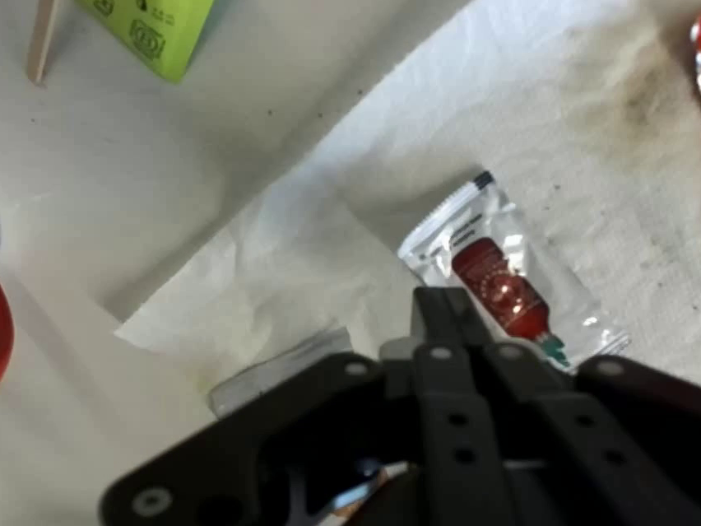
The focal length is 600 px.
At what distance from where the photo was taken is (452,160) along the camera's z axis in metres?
0.188

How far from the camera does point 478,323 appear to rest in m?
0.146

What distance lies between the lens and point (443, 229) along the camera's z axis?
0.635 ft

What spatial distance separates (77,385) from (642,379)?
0.763ft

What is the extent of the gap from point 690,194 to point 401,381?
0.108 m

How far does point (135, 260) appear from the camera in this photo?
0.232 meters

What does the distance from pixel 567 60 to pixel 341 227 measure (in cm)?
8.4

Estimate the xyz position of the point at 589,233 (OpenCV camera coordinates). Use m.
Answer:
(0.073, -0.009, 0.187)

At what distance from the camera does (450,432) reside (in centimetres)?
9.4

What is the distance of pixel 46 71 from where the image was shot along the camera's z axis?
0.212m

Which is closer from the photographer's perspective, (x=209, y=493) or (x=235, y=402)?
(x=209, y=493)

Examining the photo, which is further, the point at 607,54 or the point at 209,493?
the point at 607,54

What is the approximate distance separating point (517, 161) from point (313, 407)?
0.112 meters

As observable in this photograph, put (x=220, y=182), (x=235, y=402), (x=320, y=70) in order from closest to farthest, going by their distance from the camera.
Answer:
1. (x=320, y=70)
2. (x=220, y=182)
3. (x=235, y=402)

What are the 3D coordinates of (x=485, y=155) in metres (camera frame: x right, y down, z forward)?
(0.041, -0.032, 0.186)

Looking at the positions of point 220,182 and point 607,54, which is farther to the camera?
point 220,182

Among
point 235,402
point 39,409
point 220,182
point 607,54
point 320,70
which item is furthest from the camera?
point 39,409

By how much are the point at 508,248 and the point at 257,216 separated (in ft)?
0.274

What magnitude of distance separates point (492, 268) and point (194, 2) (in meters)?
0.121

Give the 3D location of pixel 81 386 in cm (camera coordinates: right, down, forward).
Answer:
(-12.0, 5.5, 26.5)

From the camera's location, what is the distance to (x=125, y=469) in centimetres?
27.7

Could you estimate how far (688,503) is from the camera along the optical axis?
78mm

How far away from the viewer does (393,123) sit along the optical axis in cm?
18.6
